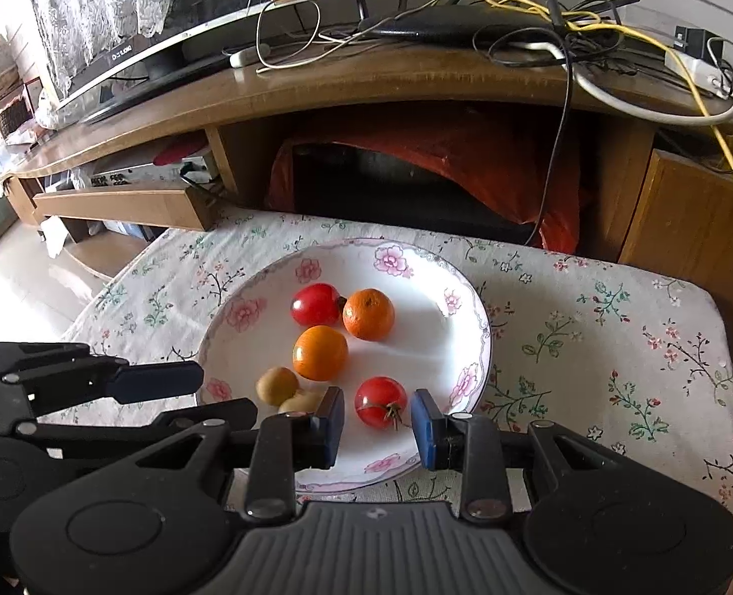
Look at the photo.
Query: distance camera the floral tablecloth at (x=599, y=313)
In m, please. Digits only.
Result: 0.225
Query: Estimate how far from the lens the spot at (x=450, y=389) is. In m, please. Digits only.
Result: 0.198
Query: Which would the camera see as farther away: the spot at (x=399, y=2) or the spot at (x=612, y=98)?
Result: spot at (x=399, y=2)
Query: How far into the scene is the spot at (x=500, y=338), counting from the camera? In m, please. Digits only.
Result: 0.233
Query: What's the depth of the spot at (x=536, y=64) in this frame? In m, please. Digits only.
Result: 0.220
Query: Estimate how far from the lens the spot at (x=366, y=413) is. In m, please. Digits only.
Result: 0.186
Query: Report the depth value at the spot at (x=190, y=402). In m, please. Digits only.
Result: 0.238
